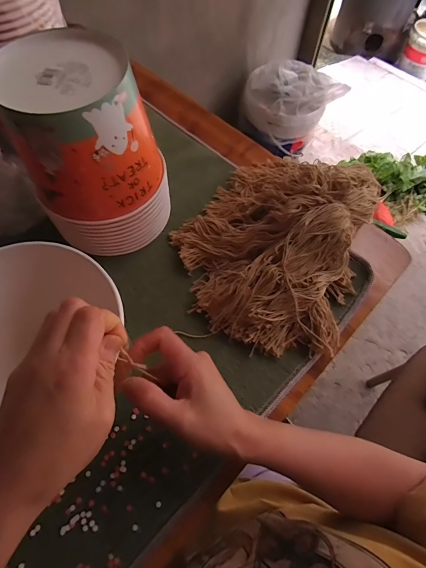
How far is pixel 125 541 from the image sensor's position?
12.33 inches

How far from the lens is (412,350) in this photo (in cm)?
110.7

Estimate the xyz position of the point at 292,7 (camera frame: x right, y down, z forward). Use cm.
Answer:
(29.4, -101.9, 115.1)

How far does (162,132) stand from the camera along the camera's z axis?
0.544 meters

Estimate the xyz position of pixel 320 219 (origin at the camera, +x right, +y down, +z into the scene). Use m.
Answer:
(0.127, -0.076, 0.375)

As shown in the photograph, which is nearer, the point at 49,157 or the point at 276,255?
the point at 49,157

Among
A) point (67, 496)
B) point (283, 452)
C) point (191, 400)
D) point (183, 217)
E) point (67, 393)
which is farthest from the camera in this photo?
point (183, 217)

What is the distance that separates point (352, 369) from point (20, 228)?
3.409ft

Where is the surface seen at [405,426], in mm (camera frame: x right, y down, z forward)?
(390, 287, 646)

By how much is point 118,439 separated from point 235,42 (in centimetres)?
124.7

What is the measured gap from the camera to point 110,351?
241mm

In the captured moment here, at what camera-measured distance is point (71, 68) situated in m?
0.309

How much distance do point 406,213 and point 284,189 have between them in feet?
3.818

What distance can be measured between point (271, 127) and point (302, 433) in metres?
1.077

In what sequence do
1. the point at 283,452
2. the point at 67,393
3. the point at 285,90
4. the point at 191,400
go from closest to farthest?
the point at 67,393 < the point at 191,400 < the point at 283,452 < the point at 285,90

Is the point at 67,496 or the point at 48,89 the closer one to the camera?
the point at 48,89

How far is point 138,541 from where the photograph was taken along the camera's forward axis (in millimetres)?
314

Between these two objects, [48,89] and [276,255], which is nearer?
[48,89]

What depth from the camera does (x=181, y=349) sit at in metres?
0.273

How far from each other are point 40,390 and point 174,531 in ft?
0.772

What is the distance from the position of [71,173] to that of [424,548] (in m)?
0.452

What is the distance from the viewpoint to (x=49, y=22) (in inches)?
15.06

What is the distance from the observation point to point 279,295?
376 millimetres
